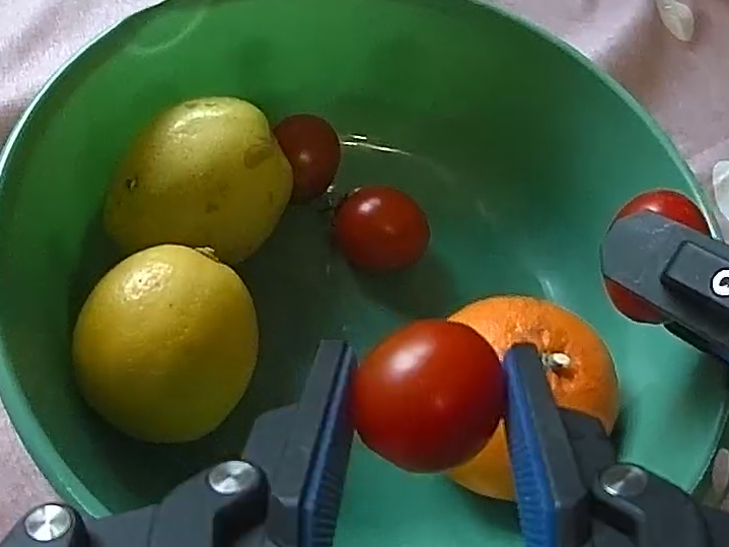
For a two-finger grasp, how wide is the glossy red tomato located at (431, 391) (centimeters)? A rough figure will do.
3 cm.
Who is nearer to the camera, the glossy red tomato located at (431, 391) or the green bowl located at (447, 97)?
The glossy red tomato.
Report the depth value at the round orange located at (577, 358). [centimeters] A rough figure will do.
17 cm.
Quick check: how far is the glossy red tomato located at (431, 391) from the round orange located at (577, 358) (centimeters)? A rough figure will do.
8 cm.
